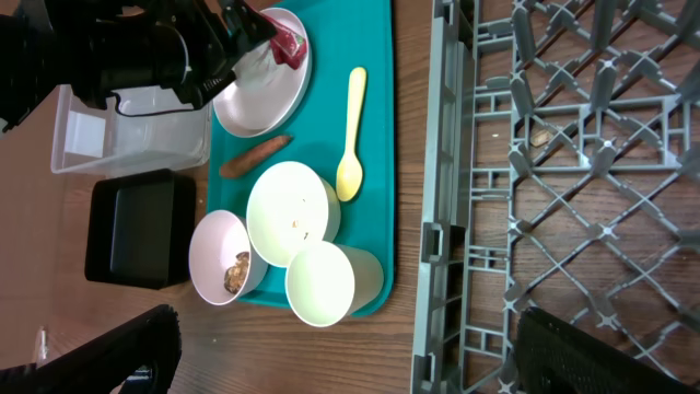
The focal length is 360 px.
The along-axis distance from the fingertips to the dish rack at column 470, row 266 works out to 19.2 cm.
Relative to the jaws, the side-to-side position of the dish rack is 11.0 cm to the right.
Looking down the gripper's axis, the fingertips are behind the teal tray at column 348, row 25 by 41.9 cm.
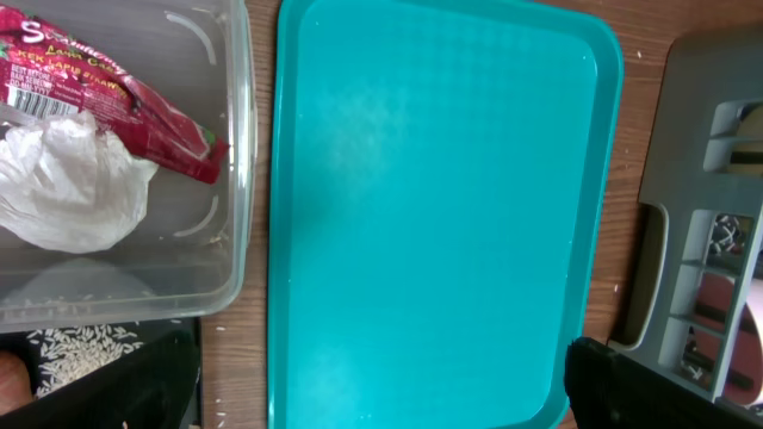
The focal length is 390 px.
The along-axis distance from the fingertips to the red wrapper works out to 16.7 cm.
Relative to the jaws, the side-to-side position of the red wrapper is 18.8 cm to the left.
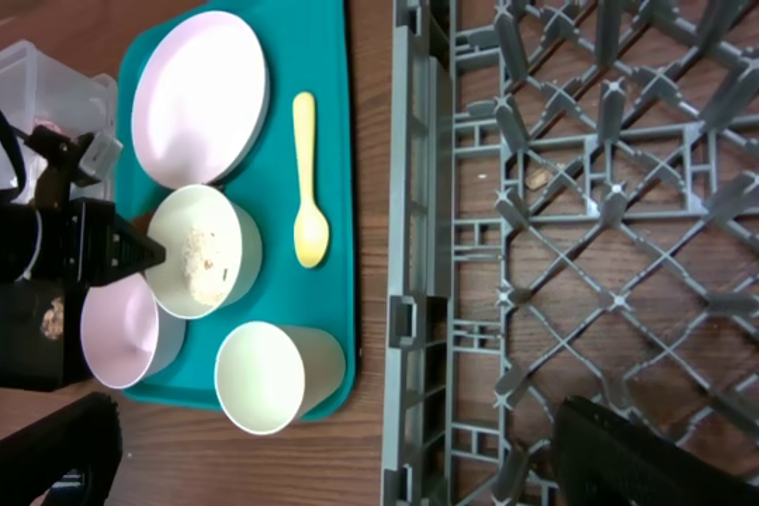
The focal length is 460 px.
The along-axis distance from the fingertips to the bowl at column 205, row 232 works out to 33.4 cm.
Relative to the jaws, the side-to-side position of the dish rack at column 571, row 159 is 15.6 cm to the right.
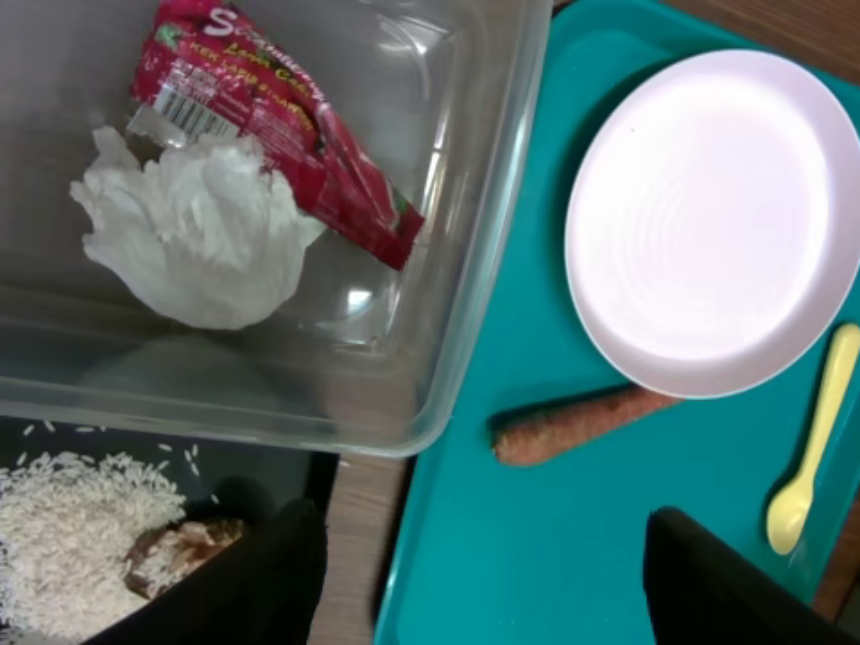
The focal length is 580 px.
The along-axis distance from the fingertips to the plate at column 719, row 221 works out to 25.5 cm.
Relative to the jaws, the side-to-side position of the plate is 13.4 cm to the right.
